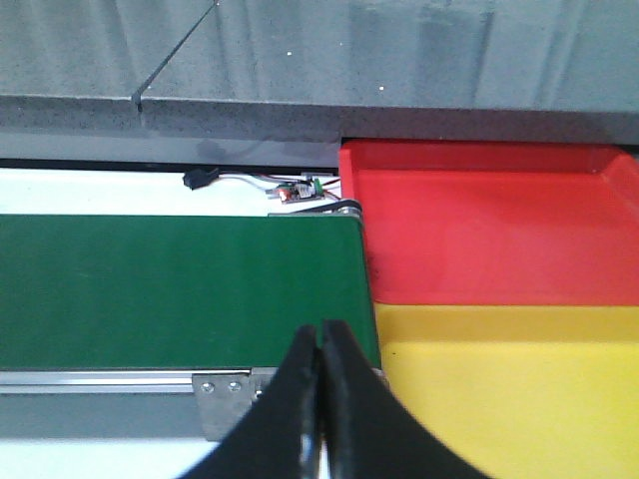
relative position of the smooth yellow tray near (526, 389) wrt fingertips in gripper coords
=> right by 14.7 centimetres, down by 16.3 centimetres, forward by 19.6 centimetres
With respect to the gripper, is the shallow red plastic tray near (473, 224) located on the left or on the right?
=> right
How far in front of the tool tip does the shallow red plastic tray near (473, 224) sit along the gripper's axis, ignoring sideways offset?
=> about 37.9 centimetres
